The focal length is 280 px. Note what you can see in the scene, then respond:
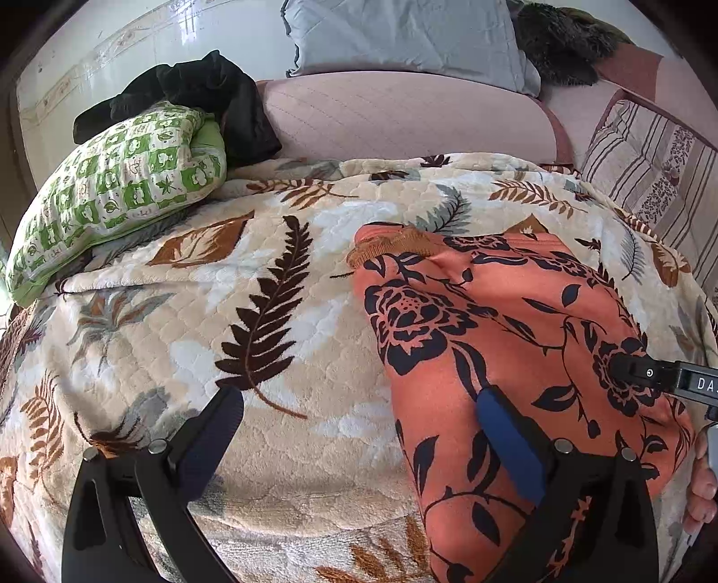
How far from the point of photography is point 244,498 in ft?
0.387

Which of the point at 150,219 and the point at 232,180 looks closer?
the point at 150,219

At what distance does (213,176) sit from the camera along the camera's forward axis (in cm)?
31.1

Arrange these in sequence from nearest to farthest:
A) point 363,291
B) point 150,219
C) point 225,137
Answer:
point 363,291
point 150,219
point 225,137

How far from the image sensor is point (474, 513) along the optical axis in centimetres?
7.7

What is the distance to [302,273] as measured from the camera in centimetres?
25.5

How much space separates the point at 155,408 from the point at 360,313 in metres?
0.184

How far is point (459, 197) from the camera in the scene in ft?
1.186

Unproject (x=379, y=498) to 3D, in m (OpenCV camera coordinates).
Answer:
(0.012, 0.102, 0.121)

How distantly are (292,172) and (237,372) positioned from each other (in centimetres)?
34.6

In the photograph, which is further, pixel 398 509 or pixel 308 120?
pixel 308 120

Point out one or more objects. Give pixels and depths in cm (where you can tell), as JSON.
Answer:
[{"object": "orange garment", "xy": [516, 341], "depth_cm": 12.7}, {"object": "green pillow", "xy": [117, 193]}, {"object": "leaf-print blanket", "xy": [278, 314], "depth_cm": 22.3}]

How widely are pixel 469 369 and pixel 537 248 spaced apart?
0.196 metres

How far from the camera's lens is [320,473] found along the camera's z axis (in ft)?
0.455

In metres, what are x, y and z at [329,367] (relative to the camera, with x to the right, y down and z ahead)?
(-0.020, 0.041, 0.189)

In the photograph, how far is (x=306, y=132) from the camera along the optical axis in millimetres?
388

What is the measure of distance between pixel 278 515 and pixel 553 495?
0.421ft

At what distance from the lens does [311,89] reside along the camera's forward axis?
1.217 ft
